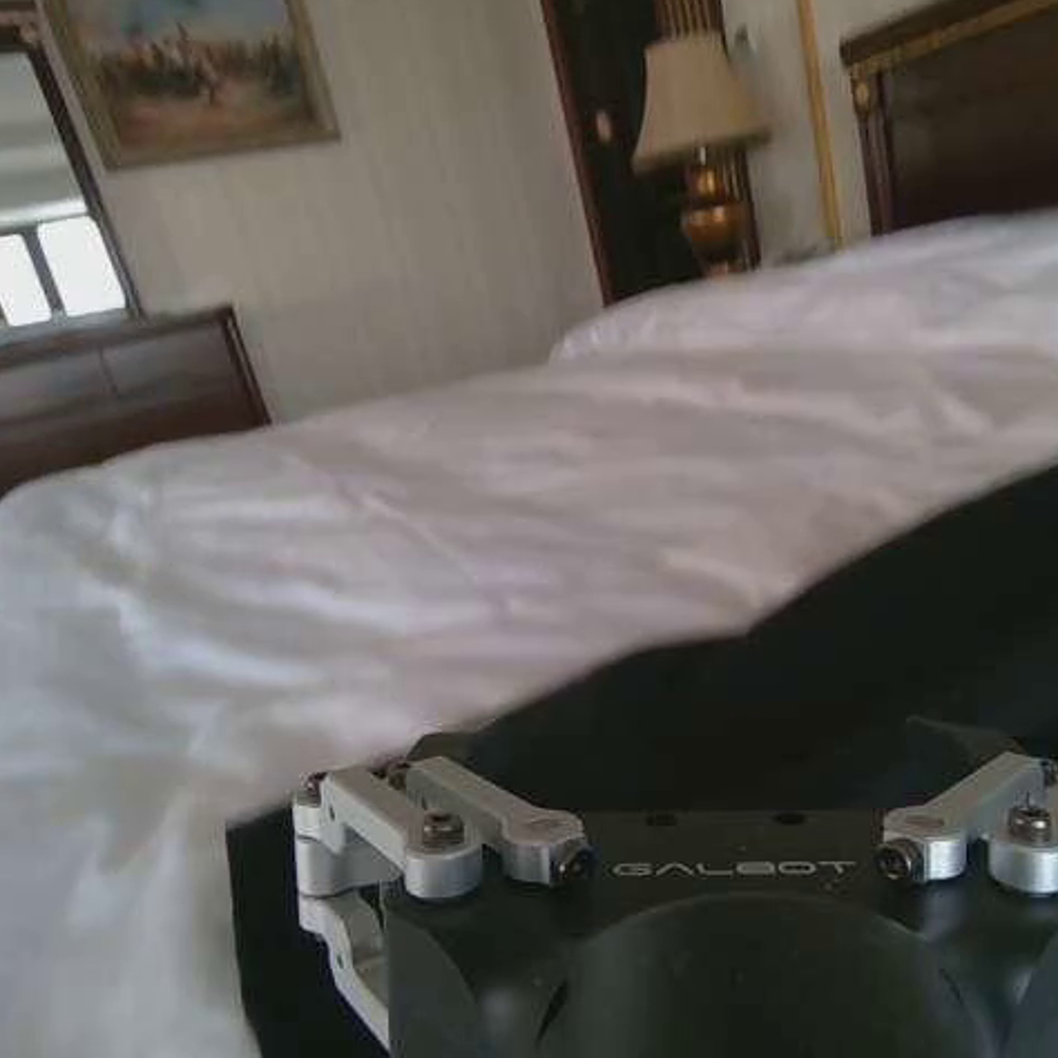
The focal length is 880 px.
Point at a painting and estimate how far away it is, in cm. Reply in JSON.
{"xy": [188, 70], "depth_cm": 304.7}
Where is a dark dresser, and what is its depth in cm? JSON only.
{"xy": [54, 400], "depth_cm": 262.7}
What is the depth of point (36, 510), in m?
1.178
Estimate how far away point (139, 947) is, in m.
0.278
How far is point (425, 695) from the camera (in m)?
0.419
